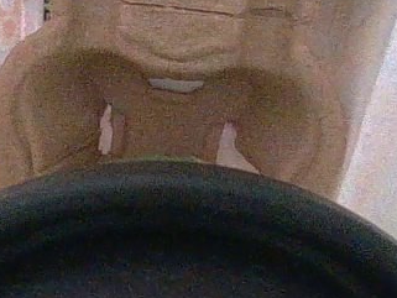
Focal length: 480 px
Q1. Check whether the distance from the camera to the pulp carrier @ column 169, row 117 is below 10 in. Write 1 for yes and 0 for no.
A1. 1

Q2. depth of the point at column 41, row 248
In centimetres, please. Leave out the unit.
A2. 5.9

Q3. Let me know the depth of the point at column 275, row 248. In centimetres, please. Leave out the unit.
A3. 6.3

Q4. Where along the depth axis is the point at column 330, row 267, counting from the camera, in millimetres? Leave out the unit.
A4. 64

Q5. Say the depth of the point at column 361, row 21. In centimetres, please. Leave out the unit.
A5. 17.6

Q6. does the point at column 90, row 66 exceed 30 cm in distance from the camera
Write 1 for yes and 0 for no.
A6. 0

